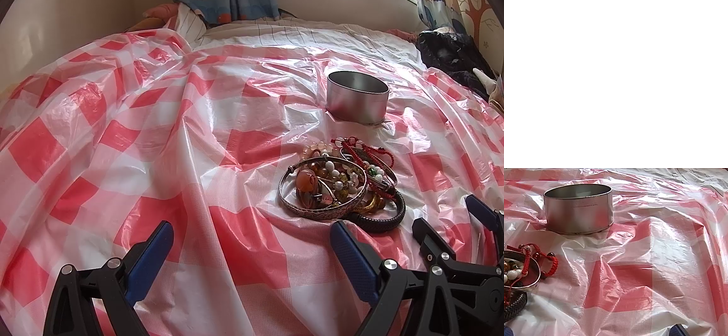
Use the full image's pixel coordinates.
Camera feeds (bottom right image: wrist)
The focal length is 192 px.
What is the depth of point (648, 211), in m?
0.268
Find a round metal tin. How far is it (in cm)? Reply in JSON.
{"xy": [578, 211], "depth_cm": 22.3}
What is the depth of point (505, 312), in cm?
12.2
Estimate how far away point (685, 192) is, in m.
0.412
